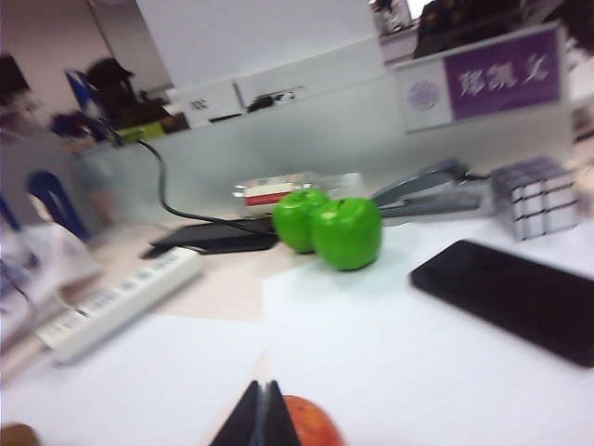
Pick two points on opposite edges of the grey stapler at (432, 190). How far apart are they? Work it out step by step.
Actual size ≈ 6.0 cm
Opposite edges: (432, 165), (432, 215)
Size in the image = 215 − 165 = 50 px
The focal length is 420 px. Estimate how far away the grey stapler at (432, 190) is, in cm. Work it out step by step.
Distance = focal length × actual size / size in the image = 420 × 6.0 / 50 = 50.4 cm
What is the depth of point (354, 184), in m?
0.602
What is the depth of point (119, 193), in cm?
87.6
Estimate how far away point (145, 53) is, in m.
4.996
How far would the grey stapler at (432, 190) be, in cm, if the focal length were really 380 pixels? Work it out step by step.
Distance = focal length × actual size / size in the image = 380 × 6.0 / 50 = 45.6 cm
